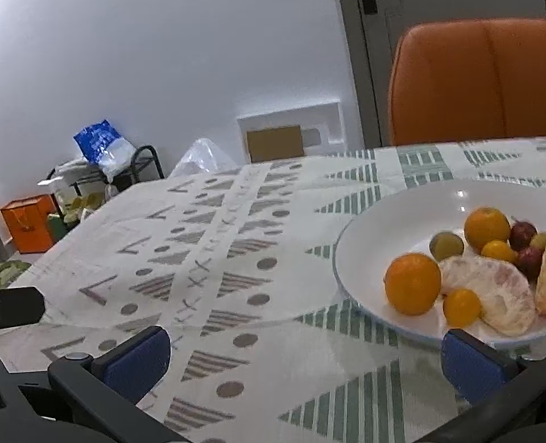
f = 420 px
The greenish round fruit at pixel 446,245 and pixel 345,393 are 0.14 m apart.
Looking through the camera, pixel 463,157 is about 0.50 m away.
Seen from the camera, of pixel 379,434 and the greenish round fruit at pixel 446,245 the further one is the greenish round fruit at pixel 446,245.
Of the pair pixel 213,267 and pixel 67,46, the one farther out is pixel 67,46.
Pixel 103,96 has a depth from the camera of 1.99 m.
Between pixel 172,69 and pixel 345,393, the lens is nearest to pixel 345,393.
